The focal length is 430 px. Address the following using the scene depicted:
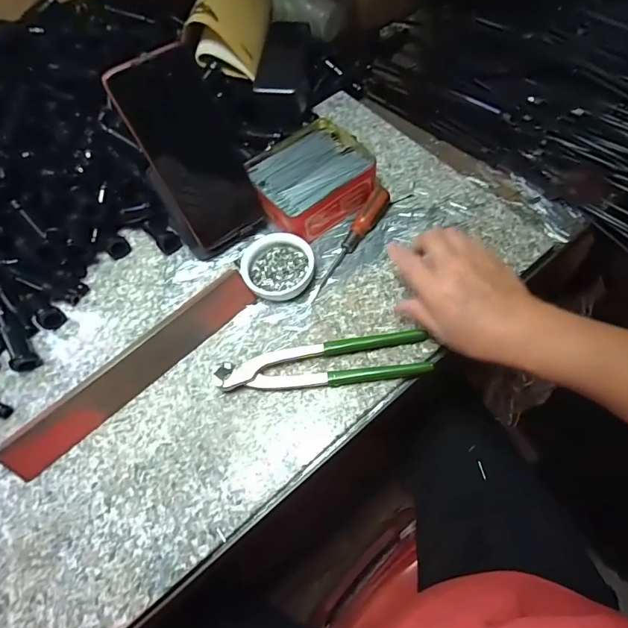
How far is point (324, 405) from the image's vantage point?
391 mm

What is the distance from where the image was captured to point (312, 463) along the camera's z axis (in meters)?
0.370

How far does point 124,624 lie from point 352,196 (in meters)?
0.438

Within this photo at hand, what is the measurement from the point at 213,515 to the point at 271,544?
0.597m

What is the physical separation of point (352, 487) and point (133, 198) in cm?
75.6

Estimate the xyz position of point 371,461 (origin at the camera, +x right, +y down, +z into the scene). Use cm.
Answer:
(14.3, 35.4, 98.4)

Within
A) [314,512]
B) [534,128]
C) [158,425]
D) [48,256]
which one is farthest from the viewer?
[314,512]

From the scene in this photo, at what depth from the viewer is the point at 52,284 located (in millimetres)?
471

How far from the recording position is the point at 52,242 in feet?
1.537

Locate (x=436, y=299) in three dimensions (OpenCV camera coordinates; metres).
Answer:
(0.104, -0.010, 0.348)

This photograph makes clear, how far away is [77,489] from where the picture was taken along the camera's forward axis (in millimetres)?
387

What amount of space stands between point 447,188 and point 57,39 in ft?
1.548

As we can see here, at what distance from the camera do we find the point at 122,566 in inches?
13.79

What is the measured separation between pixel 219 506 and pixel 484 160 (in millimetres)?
500

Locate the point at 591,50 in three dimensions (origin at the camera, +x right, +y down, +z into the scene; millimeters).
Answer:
(321, -299, 483)

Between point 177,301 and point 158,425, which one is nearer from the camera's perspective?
point 158,425

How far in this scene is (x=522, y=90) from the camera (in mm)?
522

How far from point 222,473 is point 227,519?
0.124 ft

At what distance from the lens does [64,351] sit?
45.9cm

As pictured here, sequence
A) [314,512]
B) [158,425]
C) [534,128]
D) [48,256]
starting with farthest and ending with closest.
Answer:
[314,512], [534,128], [48,256], [158,425]

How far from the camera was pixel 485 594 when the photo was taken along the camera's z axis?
12.88 inches

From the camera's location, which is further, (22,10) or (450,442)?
(22,10)

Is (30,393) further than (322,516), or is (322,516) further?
(322,516)
